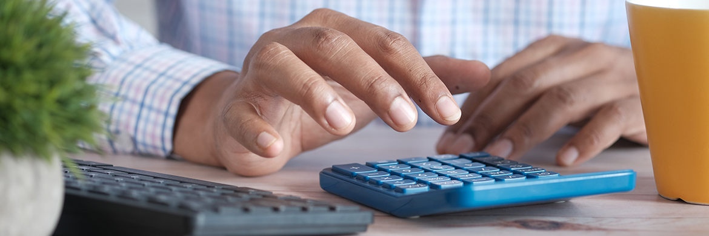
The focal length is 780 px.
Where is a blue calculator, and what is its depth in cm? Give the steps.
Location: (462, 183)
Endpoints: (320, 183), (634, 183)
Size in the image = 634 − 320 = 314 px
True size ≈ 13.7 cm
Distance = focal length × true size / size in the image = 780 × 13.7 / 314 = 34.0 cm
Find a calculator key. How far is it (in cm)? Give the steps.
Location: (352, 169)
Endpoints: (332, 168), (376, 169)
Size in the image = √((376 − 332)² + (169 − 168)²) = 44 px
True size ≈ 2.1 cm
Distance = focal length × true size / size in the image = 780 × 2.1 / 44 = 37.2 cm
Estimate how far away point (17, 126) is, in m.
0.25
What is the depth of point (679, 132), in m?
0.35
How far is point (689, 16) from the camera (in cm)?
32.9
